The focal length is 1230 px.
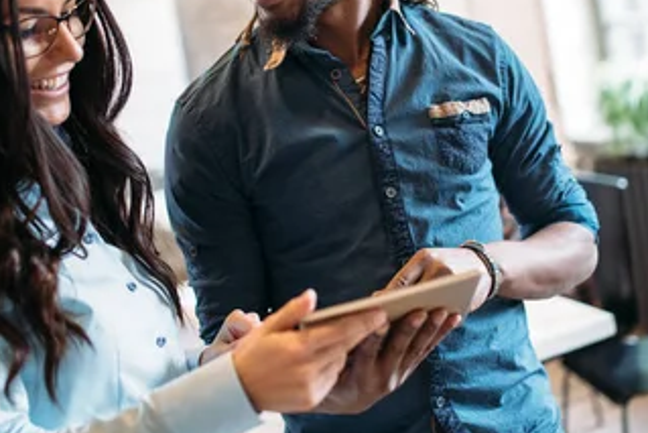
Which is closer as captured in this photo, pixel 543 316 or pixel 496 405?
pixel 496 405

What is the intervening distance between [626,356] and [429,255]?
2.28m

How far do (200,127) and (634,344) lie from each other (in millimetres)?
2403

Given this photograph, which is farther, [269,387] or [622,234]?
[622,234]

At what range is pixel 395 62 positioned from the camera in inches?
63.6

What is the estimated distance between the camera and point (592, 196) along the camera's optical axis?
382 centimetres

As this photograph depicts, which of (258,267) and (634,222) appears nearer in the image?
(258,267)

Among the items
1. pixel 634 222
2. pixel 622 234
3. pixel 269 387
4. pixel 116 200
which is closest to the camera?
pixel 269 387

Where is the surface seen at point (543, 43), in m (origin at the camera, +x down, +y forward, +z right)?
(-0.75, 5.34, 0.96)

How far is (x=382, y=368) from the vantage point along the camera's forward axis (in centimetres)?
129

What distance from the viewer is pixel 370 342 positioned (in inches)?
49.6

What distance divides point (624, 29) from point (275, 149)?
13.5 ft

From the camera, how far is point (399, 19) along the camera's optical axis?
5.45ft

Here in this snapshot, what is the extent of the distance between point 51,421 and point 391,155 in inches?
21.9

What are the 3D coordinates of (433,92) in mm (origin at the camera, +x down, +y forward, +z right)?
(-163, 1611, 144)

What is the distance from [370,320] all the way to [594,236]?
26.4 inches

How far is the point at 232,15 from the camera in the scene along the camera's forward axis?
8.47 m

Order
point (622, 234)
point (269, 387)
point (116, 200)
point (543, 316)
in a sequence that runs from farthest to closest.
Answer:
point (622, 234)
point (543, 316)
point (116, 200)
point (269, 387)

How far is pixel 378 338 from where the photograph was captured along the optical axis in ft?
4.14

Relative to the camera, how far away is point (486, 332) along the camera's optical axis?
1595 millimetres

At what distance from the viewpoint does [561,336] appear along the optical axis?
280 cm

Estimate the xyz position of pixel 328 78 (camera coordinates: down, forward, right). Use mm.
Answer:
(-179, 1596, 5)

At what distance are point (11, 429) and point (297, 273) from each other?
54 centimetres
